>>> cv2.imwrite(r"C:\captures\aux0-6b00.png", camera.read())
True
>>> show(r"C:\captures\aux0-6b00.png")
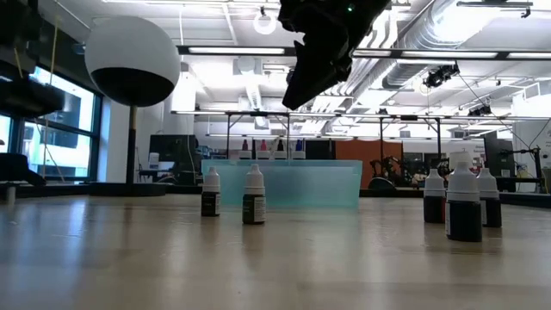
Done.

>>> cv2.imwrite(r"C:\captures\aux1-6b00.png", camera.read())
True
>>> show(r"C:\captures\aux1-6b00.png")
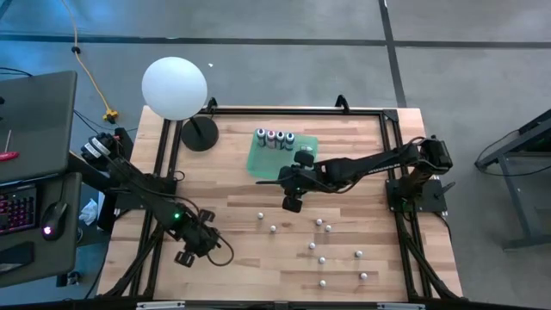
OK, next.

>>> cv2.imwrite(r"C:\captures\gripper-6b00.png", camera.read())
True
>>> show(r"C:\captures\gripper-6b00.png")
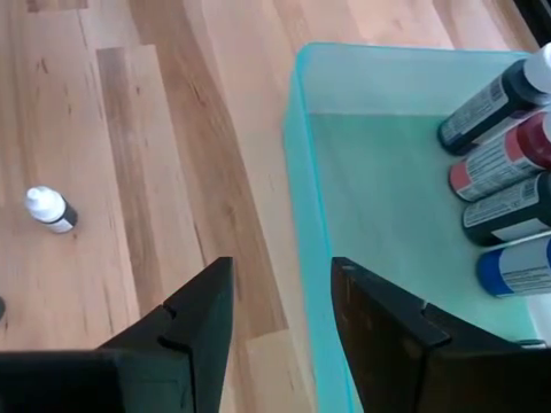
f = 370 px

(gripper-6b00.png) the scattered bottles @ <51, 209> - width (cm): 2
